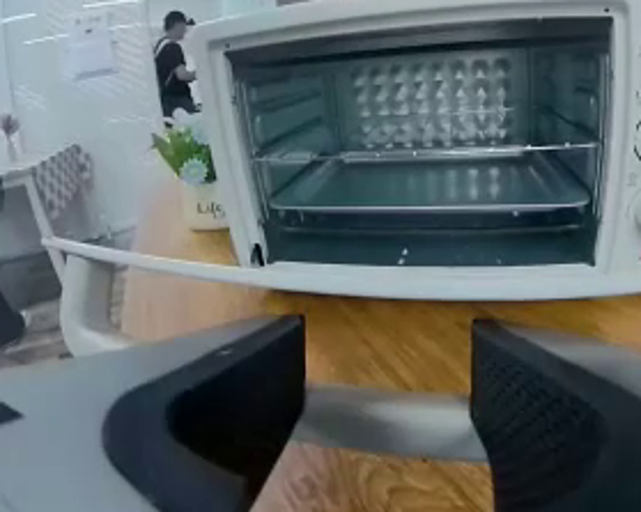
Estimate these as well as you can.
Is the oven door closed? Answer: No, the oven door is open.
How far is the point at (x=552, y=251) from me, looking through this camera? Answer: 28.4 centimetres.
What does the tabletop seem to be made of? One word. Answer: Wood
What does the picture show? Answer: A gripper faces an open white toaster oven on a wooden surface, with a potted plant beside it and a person in the background.
